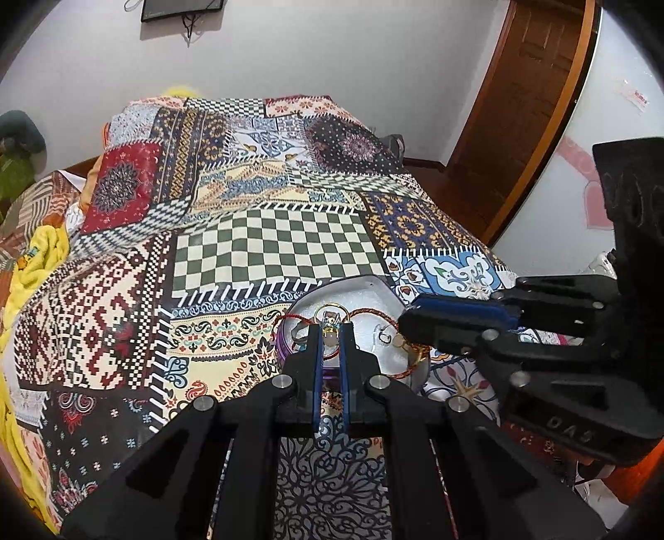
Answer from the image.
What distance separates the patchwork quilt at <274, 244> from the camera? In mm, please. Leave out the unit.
240
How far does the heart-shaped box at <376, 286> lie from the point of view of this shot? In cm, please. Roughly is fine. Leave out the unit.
20
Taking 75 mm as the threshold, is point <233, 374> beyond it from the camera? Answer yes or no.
Yes.
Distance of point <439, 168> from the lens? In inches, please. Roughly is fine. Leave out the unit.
82
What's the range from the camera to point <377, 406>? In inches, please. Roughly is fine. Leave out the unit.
3
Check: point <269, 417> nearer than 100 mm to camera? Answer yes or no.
Yes.
